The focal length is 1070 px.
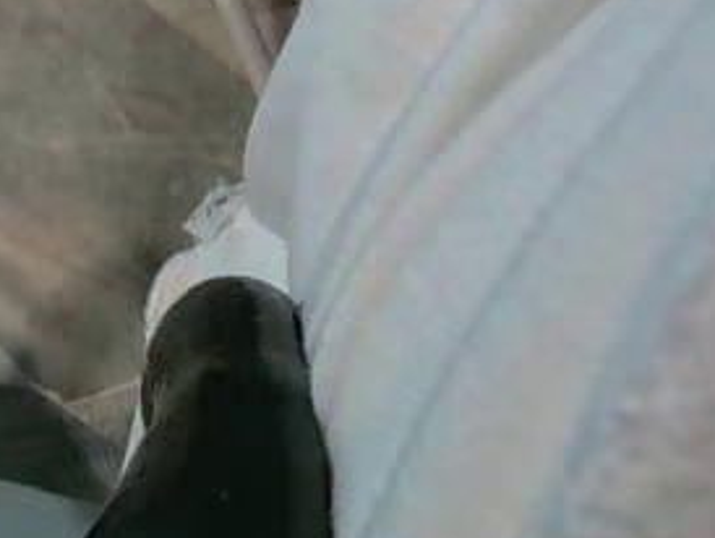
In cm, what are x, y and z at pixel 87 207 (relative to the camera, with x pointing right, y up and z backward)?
(-22.2, 5.0, -84.6)

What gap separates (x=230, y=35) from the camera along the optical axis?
90.4 centimetres

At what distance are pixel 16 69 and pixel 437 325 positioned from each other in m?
0.898

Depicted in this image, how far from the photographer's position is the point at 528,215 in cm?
6.7

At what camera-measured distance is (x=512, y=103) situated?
7.1cm

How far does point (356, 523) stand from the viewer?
0.216 ft

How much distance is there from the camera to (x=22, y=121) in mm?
874

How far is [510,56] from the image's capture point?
0.075 metres

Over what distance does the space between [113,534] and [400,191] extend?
0.103 ft

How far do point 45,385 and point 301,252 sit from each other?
74.5cm

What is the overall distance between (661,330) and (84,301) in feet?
2.601

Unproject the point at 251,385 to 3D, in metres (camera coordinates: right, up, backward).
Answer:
(-0.008, -0.008, -0.075)

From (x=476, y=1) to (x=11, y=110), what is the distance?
860 mm

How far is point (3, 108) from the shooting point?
2.884 feet

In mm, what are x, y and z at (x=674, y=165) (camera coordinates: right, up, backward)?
(18, 6, -64)

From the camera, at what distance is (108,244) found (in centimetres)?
83.4

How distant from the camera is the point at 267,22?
2.994 feet
